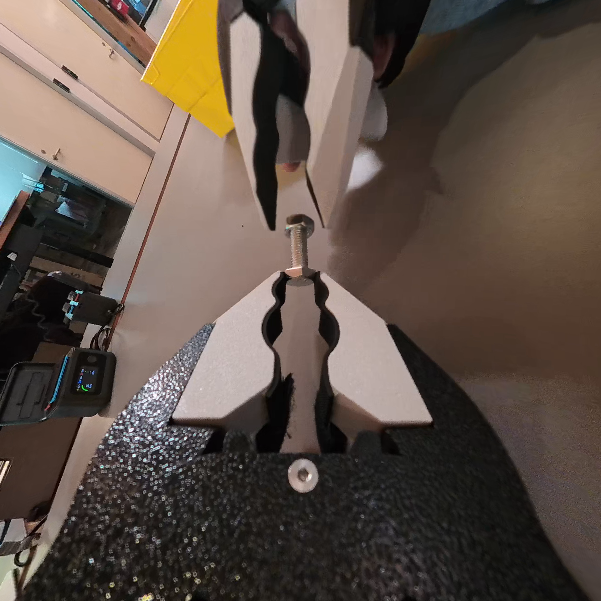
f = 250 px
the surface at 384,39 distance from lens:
5.0 inches
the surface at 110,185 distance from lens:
134.2 inches
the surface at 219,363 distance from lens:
3.1 inches
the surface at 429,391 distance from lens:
2.8 inches
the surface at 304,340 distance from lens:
6.3 inches
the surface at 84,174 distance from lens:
126.0 inches
